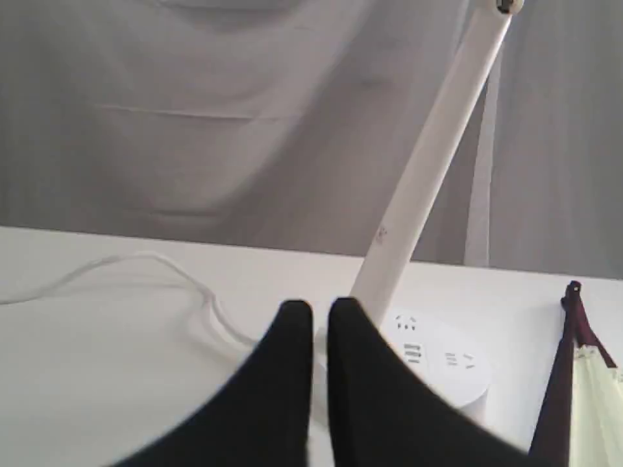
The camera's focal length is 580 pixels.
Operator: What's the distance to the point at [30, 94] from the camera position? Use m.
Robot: About 1.40 m.
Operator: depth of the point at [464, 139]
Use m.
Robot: About 1.37 m.
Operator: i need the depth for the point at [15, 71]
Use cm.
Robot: About 138 cm.
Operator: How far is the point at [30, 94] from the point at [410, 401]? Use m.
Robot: About 1.53 m.
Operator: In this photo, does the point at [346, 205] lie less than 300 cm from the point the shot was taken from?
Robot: Yes.
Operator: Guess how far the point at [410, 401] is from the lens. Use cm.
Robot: About 8 cm.
